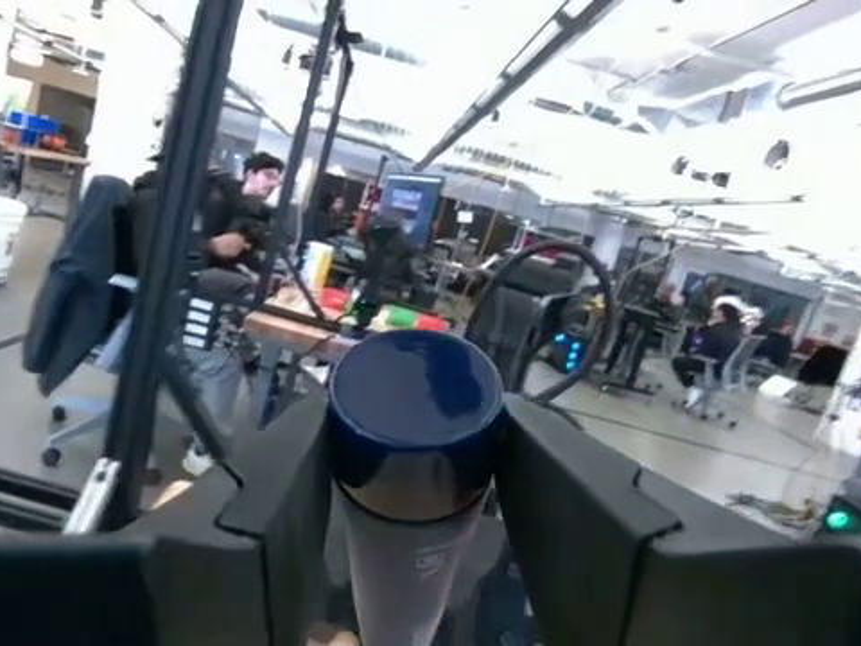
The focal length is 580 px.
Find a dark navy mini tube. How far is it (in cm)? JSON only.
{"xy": [415, 413], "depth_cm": 9.1}
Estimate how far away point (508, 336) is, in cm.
45.2
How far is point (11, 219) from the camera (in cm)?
410.7
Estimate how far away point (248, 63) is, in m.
4.75
